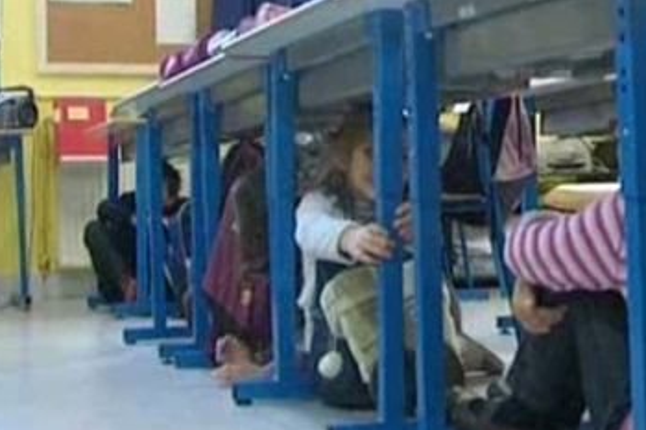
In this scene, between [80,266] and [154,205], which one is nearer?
[154,205]

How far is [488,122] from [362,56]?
1.52 m

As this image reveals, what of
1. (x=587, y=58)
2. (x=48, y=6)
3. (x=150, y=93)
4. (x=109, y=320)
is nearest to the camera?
(x=587, y=58)

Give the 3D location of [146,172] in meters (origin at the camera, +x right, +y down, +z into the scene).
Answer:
(-0.55, -0.13, 3.94)

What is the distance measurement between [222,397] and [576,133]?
144cm

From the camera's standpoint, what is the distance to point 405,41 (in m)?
1.87

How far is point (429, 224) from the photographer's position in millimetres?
1826

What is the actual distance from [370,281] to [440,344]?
1.45ft

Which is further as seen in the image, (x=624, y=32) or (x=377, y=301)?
(x=377, y=301)

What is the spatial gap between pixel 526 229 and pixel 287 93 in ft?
3.58

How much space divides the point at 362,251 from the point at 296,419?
1.32 ft

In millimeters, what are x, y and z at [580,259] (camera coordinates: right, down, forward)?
(282, 48, 1371)

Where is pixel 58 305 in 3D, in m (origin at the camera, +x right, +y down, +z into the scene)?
(-1.02, 0.35, 4.86)

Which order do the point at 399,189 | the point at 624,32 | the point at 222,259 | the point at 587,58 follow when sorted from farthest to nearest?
the point at 222,259 → the point at 399,189 → the point at 587,58 → the point at 624,32

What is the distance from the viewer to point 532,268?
141 centimetres

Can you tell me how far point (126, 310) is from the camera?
4.37 meters

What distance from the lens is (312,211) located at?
231 centimetres

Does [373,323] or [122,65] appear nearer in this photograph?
[373,323]

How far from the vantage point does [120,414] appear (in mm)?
2329

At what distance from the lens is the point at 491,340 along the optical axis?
333 cm

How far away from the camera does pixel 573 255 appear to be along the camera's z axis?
1373 millimetres

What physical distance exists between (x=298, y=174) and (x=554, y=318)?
3.85 feet

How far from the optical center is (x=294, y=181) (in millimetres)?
2453
